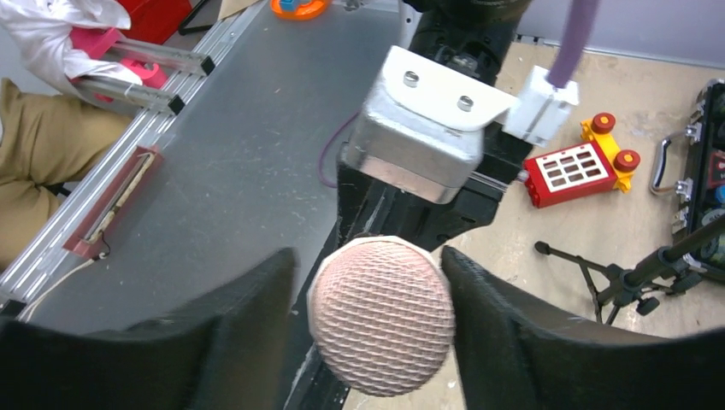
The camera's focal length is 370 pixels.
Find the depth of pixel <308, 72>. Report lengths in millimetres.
705 millimetres
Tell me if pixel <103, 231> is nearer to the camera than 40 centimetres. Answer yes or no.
no
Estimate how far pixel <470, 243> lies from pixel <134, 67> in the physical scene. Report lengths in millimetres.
784 millimetres
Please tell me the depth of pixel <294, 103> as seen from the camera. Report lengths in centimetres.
67.1 centimetres
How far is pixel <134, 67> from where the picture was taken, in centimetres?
78.7 centimetres
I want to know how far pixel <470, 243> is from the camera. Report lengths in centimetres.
50.5 centimetres
